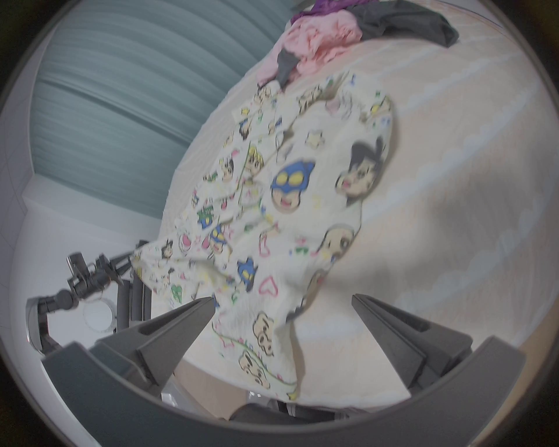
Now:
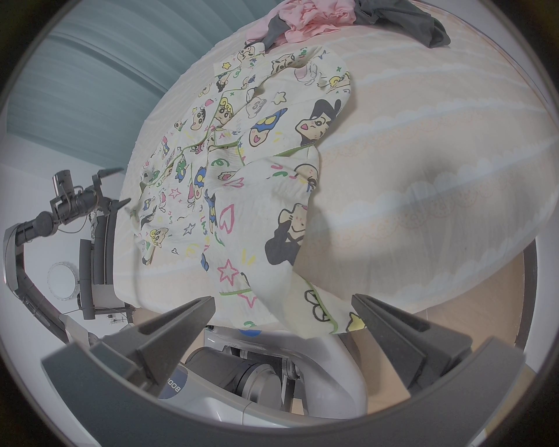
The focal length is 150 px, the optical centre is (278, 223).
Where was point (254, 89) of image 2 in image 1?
[283, 133]
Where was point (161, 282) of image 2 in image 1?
[201, 344]
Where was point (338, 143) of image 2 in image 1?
[404, 192]
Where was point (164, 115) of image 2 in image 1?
[192, 165]
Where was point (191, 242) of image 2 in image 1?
[235, 313]
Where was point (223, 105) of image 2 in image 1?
[252, 154]
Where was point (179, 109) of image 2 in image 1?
[206, 159]
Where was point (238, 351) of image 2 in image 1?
[285, 405]
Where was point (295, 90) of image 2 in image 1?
[332, 128]
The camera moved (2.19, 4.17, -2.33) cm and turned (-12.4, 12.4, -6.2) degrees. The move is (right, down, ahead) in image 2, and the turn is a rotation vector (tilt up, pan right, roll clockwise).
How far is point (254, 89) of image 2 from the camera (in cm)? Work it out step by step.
Match in image 1: (283, 133)
Lens distortion: too large to triangulate
Depth ≈ 19.0 cm
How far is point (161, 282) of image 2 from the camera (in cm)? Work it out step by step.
Match in image 1: (201, 344)
Lens distortion: too large to triangulate
Depth ≈ 24.1 cm
